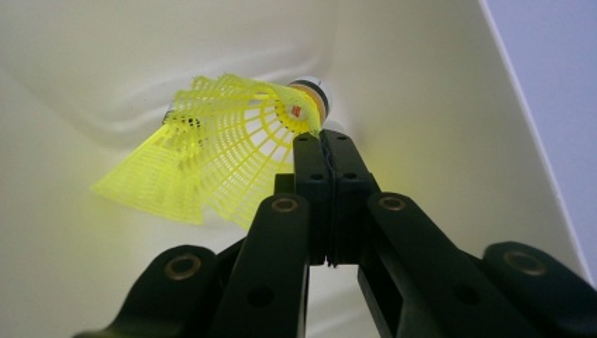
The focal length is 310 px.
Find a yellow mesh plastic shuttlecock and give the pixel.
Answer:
(225, 148)

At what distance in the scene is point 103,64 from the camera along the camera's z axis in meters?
0.201

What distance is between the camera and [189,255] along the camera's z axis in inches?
2.51

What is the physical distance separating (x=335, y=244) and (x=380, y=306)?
0.071 ft

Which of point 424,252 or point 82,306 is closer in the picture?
point 424,252

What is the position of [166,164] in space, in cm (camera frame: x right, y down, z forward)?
(-7.7, -0.3, 17.9)

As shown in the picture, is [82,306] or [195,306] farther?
[82,306]

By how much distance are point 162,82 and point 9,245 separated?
0.148 m

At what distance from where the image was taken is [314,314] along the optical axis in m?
0.217

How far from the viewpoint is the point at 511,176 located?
249mm

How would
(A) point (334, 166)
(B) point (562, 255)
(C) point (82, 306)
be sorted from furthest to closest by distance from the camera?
1. (B) point (562, 255)
2. (C) point (82, 306)
3. (A) point (334, 166)

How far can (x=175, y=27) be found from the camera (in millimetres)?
213

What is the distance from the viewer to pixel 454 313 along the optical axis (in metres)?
0.048

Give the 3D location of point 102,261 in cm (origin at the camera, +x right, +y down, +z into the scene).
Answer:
(-13.4, 6.3, 20.6)

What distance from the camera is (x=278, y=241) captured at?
6.6 cm

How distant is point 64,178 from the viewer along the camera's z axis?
0.682 ft

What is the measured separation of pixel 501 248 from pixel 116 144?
0.231 metres

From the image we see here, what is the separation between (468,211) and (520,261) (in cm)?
20.4
